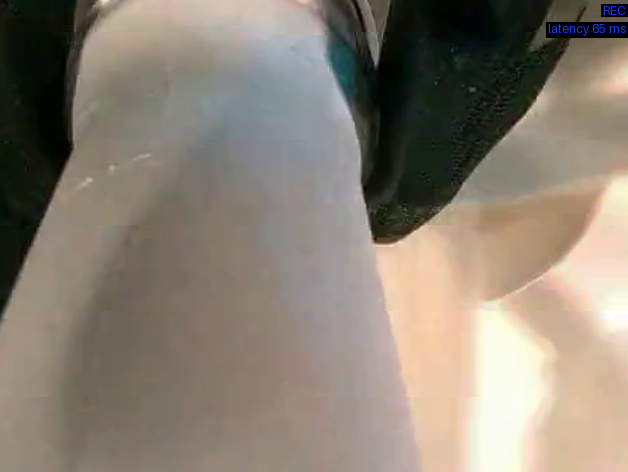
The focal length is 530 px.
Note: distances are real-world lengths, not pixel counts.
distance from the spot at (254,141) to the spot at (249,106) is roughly 0.006 m
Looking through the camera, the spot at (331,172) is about 0.068 m away.
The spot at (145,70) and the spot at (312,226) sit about 0.032 m from each other.
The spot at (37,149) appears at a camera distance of 0.069 m.
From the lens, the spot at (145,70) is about 0.070 m away.
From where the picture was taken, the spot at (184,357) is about 0.048 m away.
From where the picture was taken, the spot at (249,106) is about 0.067 m away.
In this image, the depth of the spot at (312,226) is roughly 0.061 m.
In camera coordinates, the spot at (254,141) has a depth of 0.064 m.
